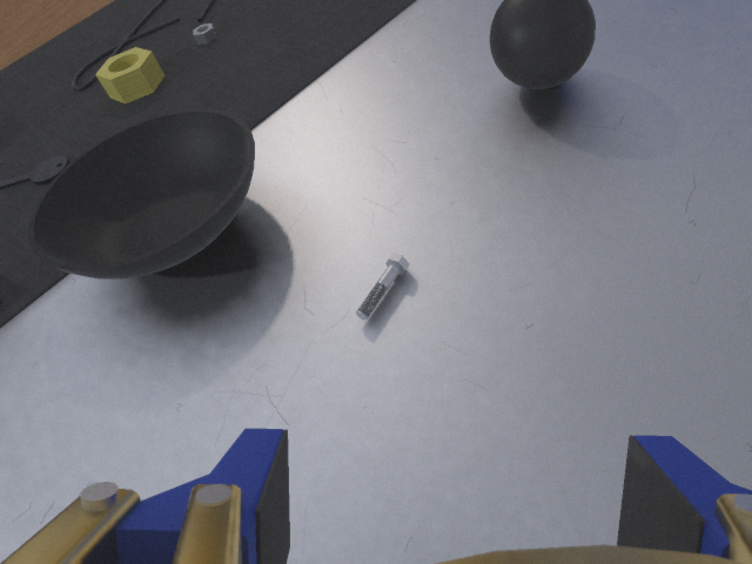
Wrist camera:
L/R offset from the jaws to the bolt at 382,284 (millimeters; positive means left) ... +13
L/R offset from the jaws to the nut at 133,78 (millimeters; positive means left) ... +195
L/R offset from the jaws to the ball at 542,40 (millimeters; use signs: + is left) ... -65
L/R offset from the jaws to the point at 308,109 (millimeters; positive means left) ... +61
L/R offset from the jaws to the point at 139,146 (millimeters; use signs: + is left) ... +157
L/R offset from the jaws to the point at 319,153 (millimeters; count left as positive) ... +51
